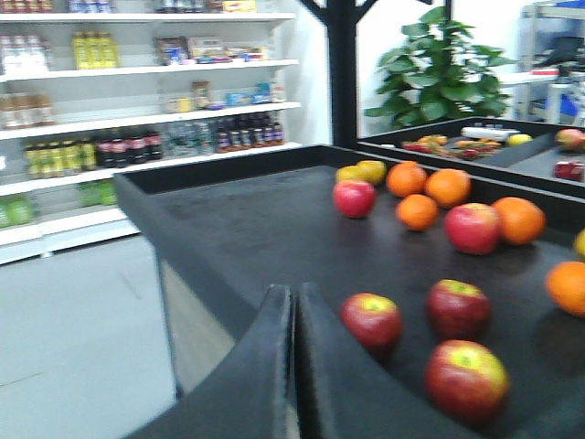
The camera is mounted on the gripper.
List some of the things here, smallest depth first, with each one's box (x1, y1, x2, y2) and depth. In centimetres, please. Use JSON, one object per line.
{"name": "red apple", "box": [425, 339, 509, 426], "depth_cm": 42.1}
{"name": "red apple", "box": [340, 293, 402, 360], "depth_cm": 51.8}
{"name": "red apple", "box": [426, 279, 491, 340], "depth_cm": 54.9}
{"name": "orange fruit", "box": [545, 261, 585, 317], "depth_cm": 62.2}
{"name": "red apple", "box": [444, 203, 500, 255], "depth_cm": 80.5}
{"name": "orange fruit", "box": [492, 197, 546, 245], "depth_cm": 83.5}
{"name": "orange fruit", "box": [395, 194, 439, 231], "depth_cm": 93.0}
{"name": "red apple", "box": [333, 179, 376, 219], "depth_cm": 101.4}
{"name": "orange fruit", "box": [424, 168, 471, 209], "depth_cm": 105.1}
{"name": "orange fruit", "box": [387, 161, 427, 198], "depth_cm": 115.2}
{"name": "yellow fruit", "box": [335, 166, 367, 182], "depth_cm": 122.7}
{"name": "yellow fruit", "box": [356, 160, 387, 186], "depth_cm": 126.7}
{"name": "red apple", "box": [555, 128, 583, 151], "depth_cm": 154.2}
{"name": "yellow fruit", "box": [506, 134, 532, 146], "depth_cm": 162.6}
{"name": "yellow bottle", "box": [72, 31, 90, 70], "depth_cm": 257.7}
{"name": "yellow bottle", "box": [84, 31, 103, 69], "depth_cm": 260.4}
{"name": "yellow bottle", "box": [99, 31, 118, 68], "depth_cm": 265.0}
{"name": "green leafy plant", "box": [365, 6, 516, 129], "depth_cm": 279.4}
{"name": "white shelving unit", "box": [0, 0, 302, 264], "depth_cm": 285.6}

